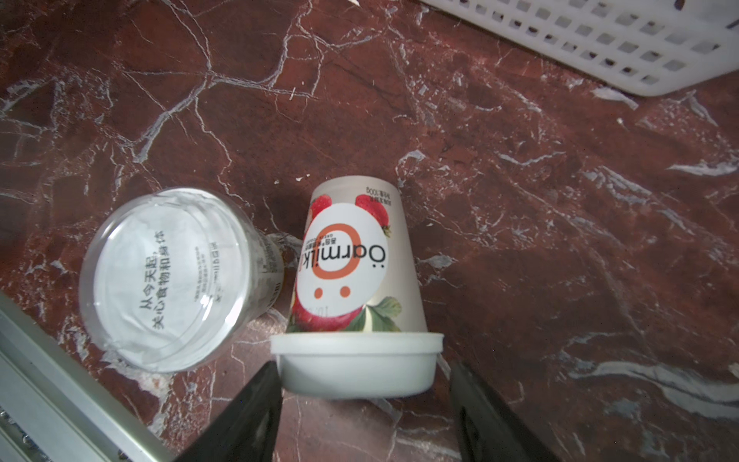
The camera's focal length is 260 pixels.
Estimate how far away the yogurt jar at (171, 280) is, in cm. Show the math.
Real size: about 7.3 cm
Edge pixels: (109, 217), (227, 337)
Size in the image = sqrt((227 - 109)^2 + (337 - 217)^2) = 168 px
Distance = focal length * real size / size in the image = 260 * 7.3 / 168 = 11.3 cm
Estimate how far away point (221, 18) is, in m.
0.202
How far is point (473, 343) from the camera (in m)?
0.144
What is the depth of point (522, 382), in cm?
13.9
